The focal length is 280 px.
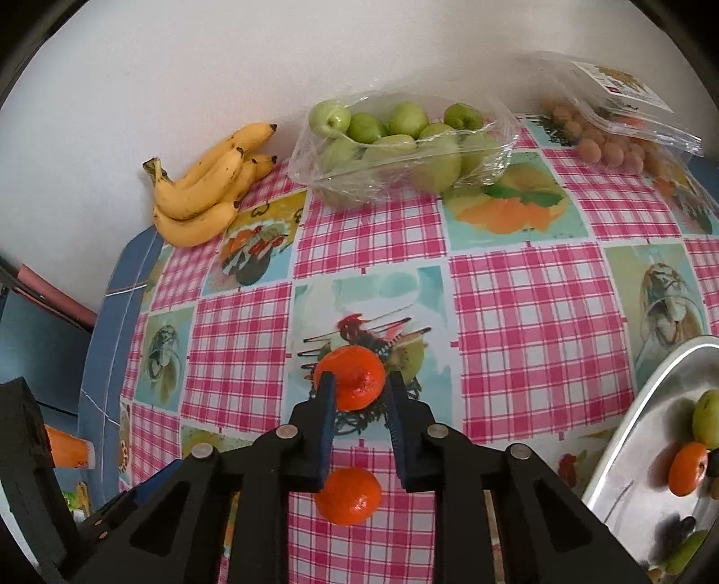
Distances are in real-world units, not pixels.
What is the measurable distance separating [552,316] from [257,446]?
0.565ft

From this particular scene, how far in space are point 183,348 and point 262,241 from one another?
14.0cm

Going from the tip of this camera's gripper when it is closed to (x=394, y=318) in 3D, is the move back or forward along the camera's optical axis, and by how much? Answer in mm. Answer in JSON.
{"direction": "forward", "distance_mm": 51}

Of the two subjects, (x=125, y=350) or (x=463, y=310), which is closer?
(x=463, y=310)

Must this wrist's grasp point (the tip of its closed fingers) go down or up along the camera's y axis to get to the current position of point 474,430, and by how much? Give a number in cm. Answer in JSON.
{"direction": "down", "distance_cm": 3.3}

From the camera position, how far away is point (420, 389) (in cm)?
15.7

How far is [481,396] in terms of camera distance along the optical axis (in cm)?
14.3

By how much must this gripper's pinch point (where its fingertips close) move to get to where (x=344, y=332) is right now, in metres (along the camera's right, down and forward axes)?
(-0.011, -0.020, 0.059)

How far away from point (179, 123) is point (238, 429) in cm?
38.8

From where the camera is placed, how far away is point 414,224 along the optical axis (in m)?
0.201

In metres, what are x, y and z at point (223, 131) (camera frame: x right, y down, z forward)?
(-0.178, -0.234, 0.277)

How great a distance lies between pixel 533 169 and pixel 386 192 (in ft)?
0.461

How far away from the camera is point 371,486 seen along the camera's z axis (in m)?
0.123

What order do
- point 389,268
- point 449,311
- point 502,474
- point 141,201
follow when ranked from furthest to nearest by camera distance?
point 141,201 → point 389,268 → point 449,311 → point 502,474

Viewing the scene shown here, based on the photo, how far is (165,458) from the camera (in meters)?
0.200

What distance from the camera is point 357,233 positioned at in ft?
0.712

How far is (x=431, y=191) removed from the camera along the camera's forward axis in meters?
0.200

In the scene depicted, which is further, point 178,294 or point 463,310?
point 178,294

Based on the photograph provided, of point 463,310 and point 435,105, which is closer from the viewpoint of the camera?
point 463,310

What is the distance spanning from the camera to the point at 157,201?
0.919 ft

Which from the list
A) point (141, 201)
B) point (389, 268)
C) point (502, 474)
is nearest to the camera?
point (502, 474)

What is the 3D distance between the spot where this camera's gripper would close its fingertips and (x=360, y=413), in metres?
0.045

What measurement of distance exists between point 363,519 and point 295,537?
69 millimetres

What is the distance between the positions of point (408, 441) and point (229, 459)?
5.6 centimetres

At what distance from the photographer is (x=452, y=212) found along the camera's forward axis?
0.193 m

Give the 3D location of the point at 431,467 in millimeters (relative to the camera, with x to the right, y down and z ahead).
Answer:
(21, 46, 68)

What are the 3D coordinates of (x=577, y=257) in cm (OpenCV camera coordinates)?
(15.4, -3.6, 14.6)
